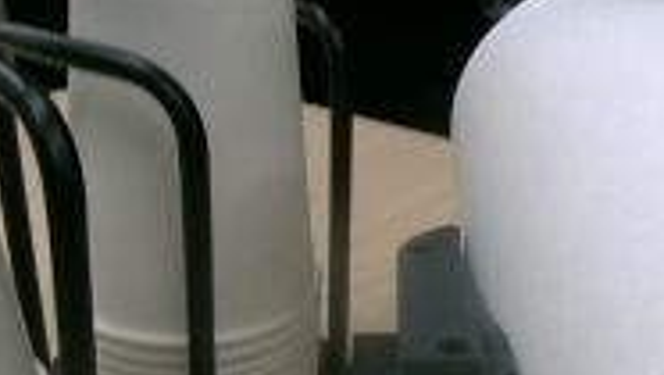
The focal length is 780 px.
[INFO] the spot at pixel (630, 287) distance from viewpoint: 68 mm
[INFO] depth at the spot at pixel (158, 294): 201 mm
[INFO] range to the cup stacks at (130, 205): 197 mm
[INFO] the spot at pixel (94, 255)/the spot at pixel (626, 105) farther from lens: the spot at pixel (94, 255)
